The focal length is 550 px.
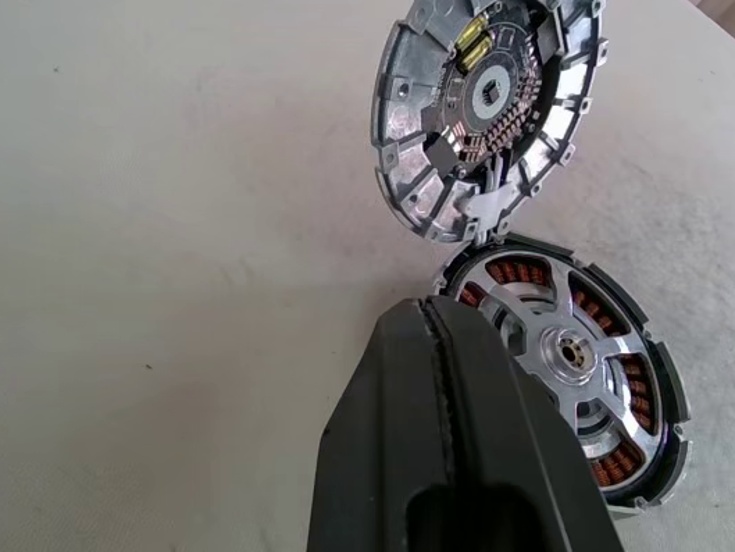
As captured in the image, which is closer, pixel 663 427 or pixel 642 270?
pixel 663 427

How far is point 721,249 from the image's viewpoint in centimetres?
27.6

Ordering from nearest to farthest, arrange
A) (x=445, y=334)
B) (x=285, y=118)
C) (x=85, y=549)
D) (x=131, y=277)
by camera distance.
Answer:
(x=445, y=334) < (x=85, y=549) < (x=131, y=277) < (x=285, y=118)

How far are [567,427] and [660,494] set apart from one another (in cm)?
10.4

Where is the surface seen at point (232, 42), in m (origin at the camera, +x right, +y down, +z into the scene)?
(-0.057, -0.099, 0.227)

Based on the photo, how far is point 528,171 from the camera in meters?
0.158

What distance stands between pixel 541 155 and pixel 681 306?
0.421ft

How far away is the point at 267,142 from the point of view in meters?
0.200

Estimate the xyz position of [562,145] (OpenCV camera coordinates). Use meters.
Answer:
(0.057, -0.038, 0.159)

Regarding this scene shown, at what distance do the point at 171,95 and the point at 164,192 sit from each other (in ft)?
0.157

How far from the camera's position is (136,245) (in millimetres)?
159

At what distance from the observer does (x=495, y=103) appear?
14.1 centimetres

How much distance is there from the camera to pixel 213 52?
21.9cm

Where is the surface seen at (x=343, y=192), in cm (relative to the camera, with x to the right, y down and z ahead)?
(-0.9, -3.1, 20.0)

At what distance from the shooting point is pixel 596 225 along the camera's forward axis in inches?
9.77

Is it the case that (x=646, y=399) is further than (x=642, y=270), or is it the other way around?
(x=642, y=270)

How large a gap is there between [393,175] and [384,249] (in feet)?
0.201

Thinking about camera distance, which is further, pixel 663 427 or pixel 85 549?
pixel 663 427

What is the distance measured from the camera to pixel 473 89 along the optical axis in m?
0.133

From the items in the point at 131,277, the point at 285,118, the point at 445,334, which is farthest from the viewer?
the point at 285,118

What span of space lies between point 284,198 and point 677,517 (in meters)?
0.168

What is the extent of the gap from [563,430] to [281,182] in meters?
0.146

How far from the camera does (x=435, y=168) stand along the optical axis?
14.1 centimetres
